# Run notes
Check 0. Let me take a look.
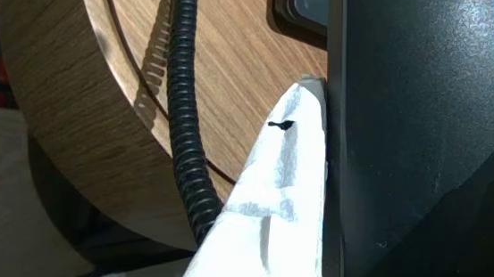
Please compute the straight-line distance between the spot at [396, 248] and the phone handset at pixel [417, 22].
3.9 cm.

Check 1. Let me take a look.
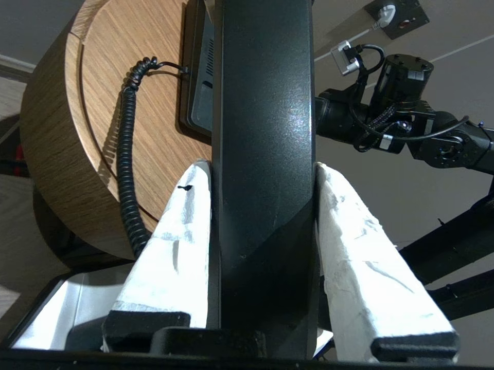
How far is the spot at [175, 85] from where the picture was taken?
46.1 cm.

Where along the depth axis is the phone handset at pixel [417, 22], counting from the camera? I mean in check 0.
9.7 cm.

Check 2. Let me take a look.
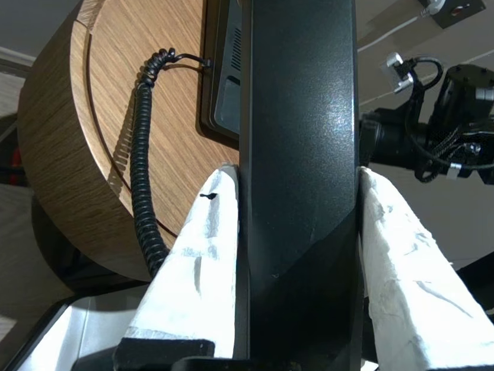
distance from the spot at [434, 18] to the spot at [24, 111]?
81.8 cm.

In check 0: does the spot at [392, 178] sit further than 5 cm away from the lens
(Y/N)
Y.

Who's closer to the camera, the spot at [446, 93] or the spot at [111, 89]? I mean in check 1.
The spot at [111, 89].

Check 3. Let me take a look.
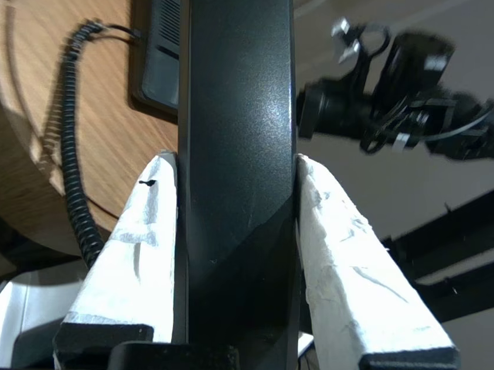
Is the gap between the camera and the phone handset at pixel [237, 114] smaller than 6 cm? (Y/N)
N.

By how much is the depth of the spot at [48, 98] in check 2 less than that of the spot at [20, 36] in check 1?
35.8 cm.

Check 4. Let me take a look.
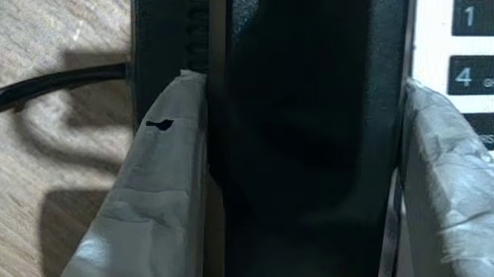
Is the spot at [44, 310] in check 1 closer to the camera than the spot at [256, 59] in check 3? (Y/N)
N.

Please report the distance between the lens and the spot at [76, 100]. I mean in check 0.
41.0 cm.

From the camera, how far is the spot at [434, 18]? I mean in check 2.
83.4 cm.

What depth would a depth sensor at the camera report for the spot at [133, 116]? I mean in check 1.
38.7 cm.

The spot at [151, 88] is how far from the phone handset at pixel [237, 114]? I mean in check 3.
34.0 cm.

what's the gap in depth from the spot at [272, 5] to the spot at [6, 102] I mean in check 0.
48.2 cm.

